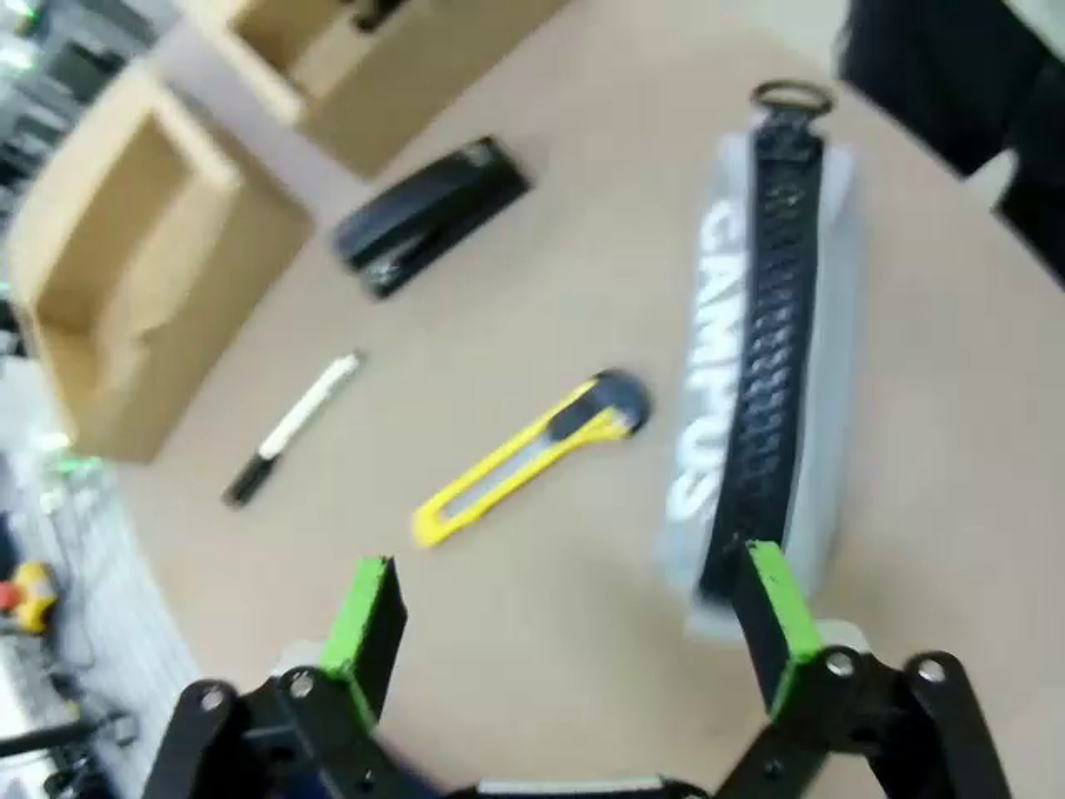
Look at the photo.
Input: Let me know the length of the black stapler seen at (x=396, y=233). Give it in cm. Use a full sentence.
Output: The estimated length of the black stapler seen at (x=396, y=233) is 10.9 centimetres.
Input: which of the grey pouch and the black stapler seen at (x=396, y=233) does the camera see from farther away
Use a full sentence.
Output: Of the grey pouch and the black stapler seen at (x=396, y=233), the camera is farther from the black stapler.
